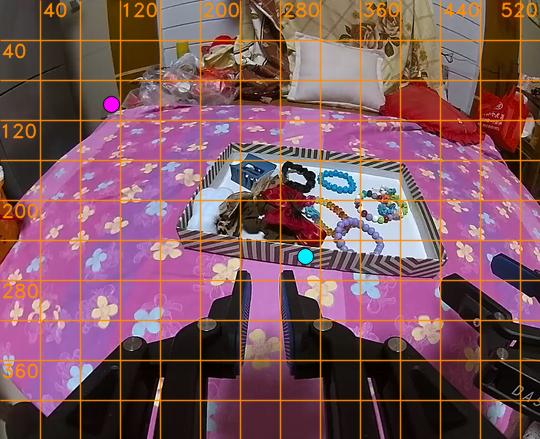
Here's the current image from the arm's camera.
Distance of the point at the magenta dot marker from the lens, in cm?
119.9 cm.
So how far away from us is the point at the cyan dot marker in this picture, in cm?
26.0 cm.
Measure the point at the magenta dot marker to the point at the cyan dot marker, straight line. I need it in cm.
161.9 cm.
